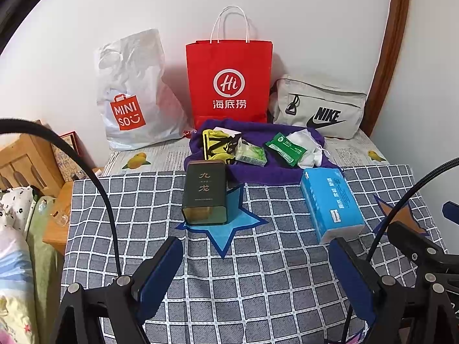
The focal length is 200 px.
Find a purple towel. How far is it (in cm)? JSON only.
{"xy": [259, 171], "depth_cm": 43.3}
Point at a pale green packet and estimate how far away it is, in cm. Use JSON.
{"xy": [251, 154], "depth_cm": 45.9}
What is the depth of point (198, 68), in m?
0.45
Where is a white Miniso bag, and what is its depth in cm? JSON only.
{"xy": [132, 99], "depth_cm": 38.1}
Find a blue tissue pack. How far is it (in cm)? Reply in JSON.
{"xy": [331, 204], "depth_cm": 35.3}
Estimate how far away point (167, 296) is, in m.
0.26
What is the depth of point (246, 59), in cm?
44.2
